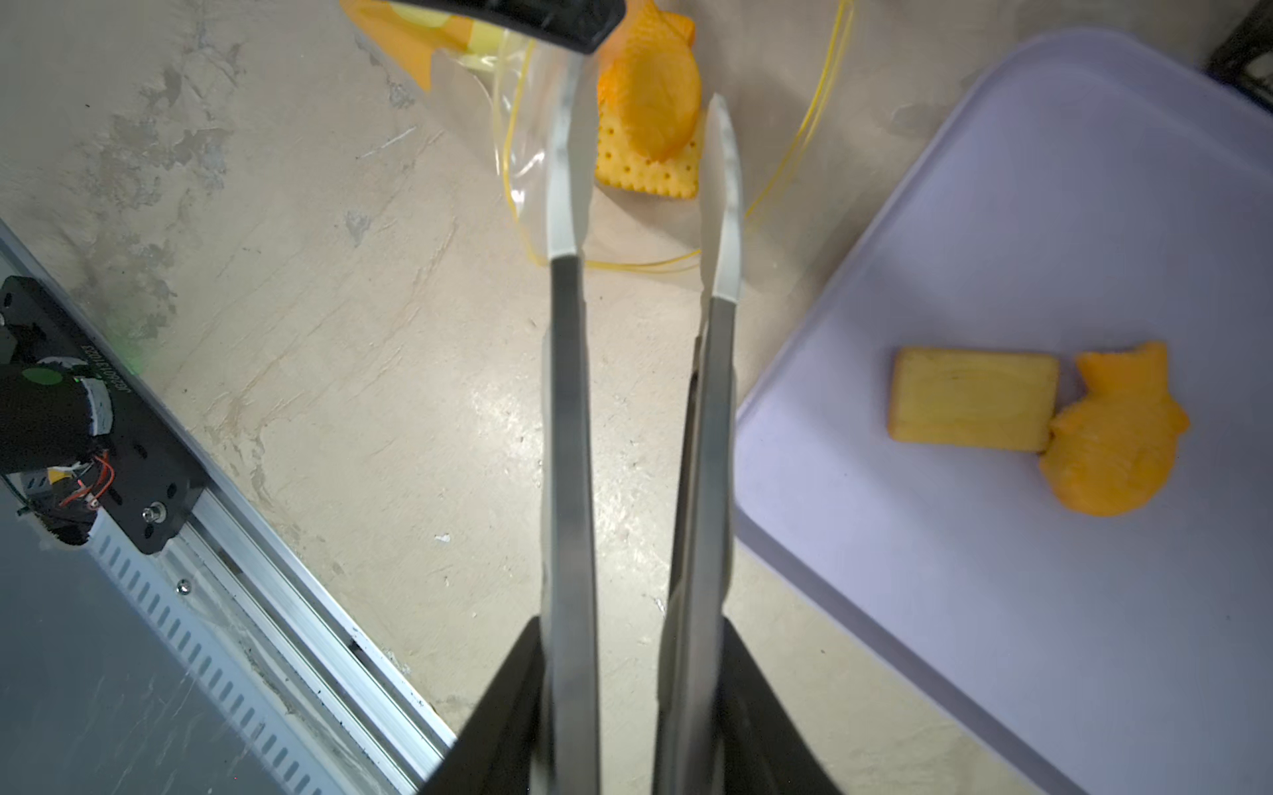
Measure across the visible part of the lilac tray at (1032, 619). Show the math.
Physical span ≈ 27.1 cm
Edge pixels: (1003, 61), (1003, 758)
Span in pixels = 758 − 61 = 697 px
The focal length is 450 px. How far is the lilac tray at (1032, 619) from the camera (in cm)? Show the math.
Distance from the camera = focal length × physical span / span in pixels = 450 × 27.1 / 697 = 17.5 cm
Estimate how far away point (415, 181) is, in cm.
24.0
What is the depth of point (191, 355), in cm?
28.7
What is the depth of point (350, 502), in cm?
26.7
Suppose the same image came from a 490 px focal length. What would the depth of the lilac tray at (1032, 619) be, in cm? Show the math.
Distance from the camera = focal length × physical span / span in pixels = 490 × 27.1 / 697 = 19.1 cm
